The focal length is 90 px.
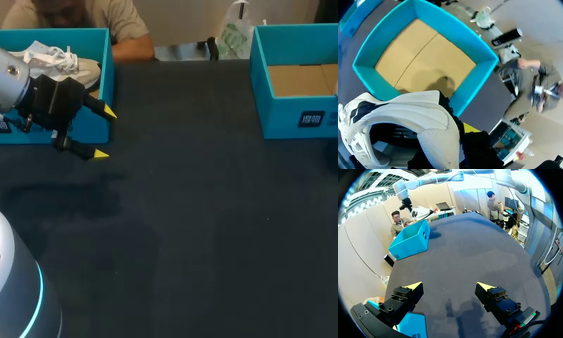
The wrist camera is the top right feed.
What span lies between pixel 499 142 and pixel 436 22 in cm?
147.5

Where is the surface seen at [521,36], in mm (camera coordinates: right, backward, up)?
(872, -702, 637)

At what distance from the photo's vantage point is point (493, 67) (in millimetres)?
226

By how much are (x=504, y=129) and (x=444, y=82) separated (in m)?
1.268

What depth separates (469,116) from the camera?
1.230 ft

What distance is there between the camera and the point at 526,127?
1178mm

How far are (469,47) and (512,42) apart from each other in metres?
1.113

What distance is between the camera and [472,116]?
377 millimetres

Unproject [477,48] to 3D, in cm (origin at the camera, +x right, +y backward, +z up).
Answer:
(8.6, -25.9, 11.7)

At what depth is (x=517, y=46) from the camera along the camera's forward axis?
3.868 ft

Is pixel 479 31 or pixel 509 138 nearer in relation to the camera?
pixel 509 138

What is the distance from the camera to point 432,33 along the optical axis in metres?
0.313

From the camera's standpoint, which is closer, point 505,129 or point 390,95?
point 390,95

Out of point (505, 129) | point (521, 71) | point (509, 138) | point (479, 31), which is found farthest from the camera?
point (479, 31)

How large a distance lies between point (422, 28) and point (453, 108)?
0.340m

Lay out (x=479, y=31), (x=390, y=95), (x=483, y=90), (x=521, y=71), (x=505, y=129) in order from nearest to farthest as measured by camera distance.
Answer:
(x=390, y=95), (x=483, y=90), (x=521, y=71), (x=505, y=129), (x=479, y=31)

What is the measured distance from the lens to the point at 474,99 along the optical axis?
374 millimetres

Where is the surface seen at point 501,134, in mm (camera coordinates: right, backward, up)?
(760, -979, -729)

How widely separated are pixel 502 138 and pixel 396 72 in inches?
56.15

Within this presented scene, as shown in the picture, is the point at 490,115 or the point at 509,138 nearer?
the point at 490,115

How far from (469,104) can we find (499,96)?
6.80 inches

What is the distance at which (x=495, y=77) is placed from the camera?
0.390m

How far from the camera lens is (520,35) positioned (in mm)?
699
